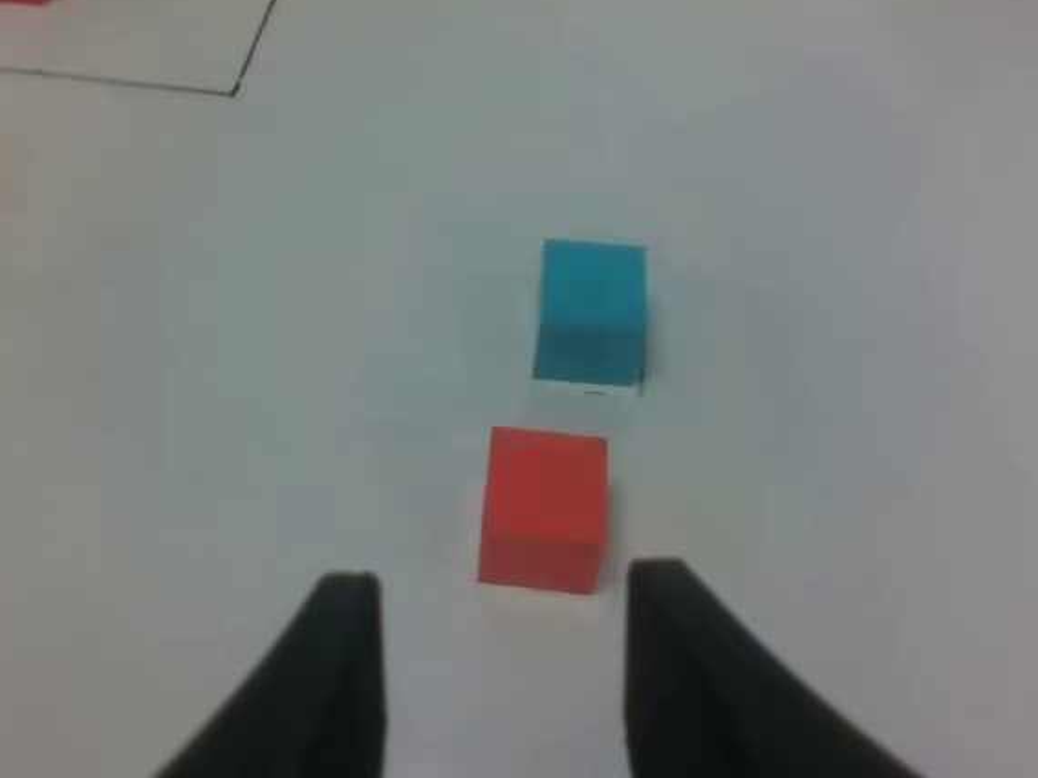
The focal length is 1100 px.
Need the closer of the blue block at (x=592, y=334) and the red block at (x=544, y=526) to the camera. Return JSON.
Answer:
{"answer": "red block"}
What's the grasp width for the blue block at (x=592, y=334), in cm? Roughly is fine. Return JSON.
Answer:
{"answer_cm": 4}
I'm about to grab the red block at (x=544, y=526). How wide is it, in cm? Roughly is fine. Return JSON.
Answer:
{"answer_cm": 4}
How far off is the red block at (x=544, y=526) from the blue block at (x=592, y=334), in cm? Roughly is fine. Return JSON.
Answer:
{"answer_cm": 9}
